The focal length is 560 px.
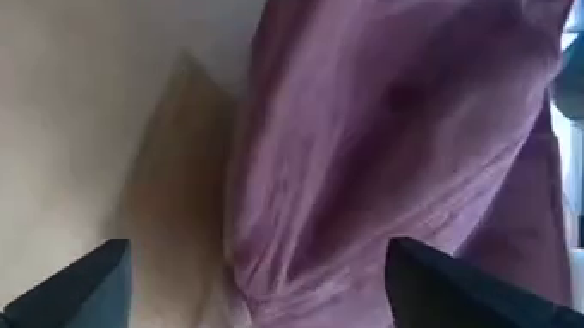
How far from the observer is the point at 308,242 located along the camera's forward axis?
0.14 metres

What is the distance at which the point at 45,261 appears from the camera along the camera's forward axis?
0.380ft

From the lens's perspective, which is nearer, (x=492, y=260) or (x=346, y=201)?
(x=346, y=201)

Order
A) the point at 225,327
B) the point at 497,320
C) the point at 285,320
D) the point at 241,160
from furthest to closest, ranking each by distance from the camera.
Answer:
the point at 225,327
the point at 285,320
the point at 241,160
the point at 497,320

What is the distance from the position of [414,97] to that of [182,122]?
0.06m

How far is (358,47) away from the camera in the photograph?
133mm

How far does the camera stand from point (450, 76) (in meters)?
0.15

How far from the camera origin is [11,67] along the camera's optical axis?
112 mm

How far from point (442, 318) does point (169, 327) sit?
0.270 feet

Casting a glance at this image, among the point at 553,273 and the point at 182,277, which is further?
the point at 553,273

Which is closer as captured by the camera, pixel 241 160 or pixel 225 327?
pixel 241 160

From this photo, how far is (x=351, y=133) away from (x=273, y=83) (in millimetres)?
33

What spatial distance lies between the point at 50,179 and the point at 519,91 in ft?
0.38

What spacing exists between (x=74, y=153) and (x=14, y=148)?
0.051 ft

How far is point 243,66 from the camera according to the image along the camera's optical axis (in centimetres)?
18.2

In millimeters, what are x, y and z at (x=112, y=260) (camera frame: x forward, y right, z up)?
(90, -30, -16)

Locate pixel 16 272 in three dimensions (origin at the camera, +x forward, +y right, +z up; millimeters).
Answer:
(110, -58, -23)

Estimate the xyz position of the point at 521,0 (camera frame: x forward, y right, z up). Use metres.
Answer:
(0.152, 0.058, 0.042)

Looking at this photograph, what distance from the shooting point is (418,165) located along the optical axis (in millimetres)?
140

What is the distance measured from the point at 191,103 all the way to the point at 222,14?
1.35 inches

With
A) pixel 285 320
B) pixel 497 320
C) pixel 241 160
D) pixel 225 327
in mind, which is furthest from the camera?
pixel 225 327

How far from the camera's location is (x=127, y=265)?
9.6 cm

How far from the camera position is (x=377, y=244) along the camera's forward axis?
13.9 centimetres
